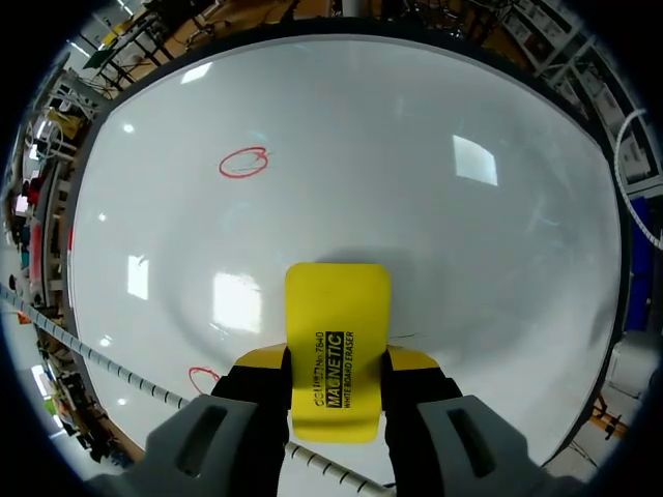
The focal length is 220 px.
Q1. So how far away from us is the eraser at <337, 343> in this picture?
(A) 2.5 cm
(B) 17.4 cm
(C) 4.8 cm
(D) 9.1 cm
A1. D

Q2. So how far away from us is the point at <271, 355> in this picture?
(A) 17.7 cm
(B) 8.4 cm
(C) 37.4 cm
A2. B

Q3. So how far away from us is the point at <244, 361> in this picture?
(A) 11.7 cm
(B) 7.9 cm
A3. B

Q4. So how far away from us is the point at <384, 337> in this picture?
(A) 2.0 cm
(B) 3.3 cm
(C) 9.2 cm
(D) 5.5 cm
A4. C

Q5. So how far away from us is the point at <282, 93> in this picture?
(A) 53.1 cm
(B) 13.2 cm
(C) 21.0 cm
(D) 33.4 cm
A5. B

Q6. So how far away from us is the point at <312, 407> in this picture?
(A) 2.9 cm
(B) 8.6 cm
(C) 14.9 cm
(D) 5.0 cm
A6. B

